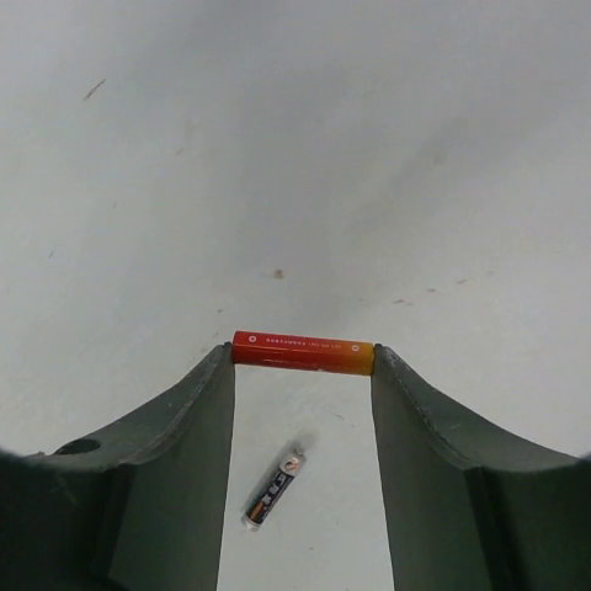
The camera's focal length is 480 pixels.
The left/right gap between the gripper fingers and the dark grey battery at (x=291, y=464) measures 0.7 cm left.
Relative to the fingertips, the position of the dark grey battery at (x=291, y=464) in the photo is lower.
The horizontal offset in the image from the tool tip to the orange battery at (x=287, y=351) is 0.5 cm left.
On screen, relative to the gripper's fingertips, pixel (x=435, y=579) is lower.
